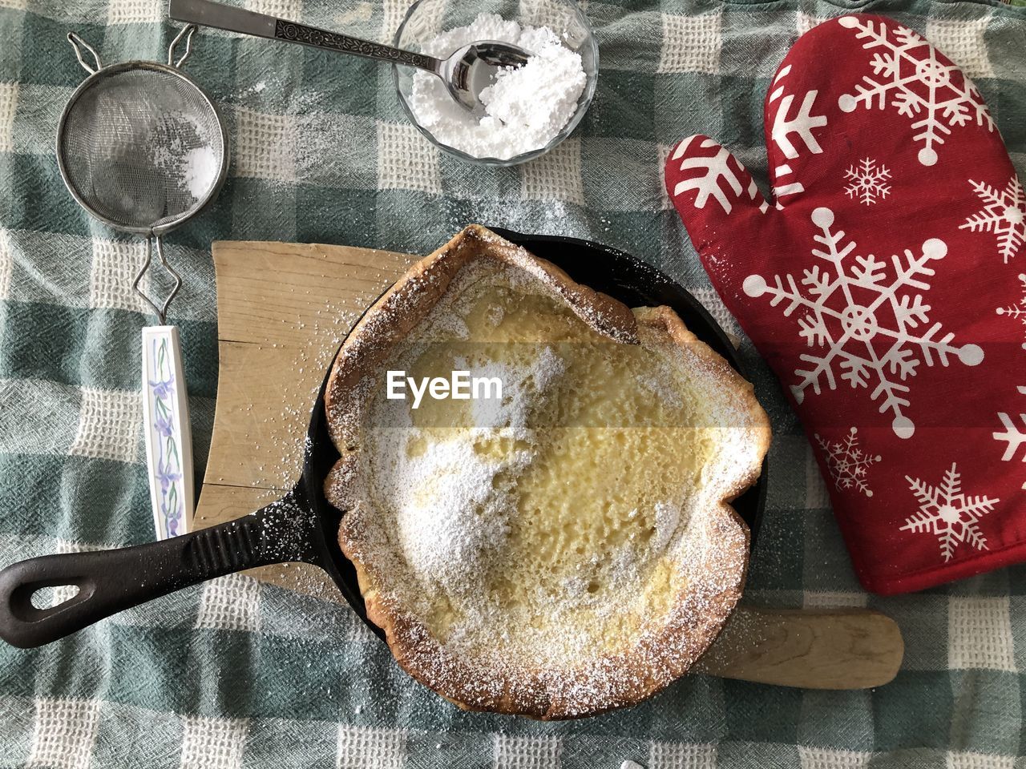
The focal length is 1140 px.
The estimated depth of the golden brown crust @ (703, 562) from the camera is 56.8 cm.
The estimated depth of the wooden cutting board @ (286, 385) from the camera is 63.2 cm.
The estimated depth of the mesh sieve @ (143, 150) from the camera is 66.7 cm.
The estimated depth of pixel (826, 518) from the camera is 65.2 cm.
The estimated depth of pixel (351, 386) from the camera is 56.9 cm.
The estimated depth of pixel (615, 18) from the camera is 67.6 cm.
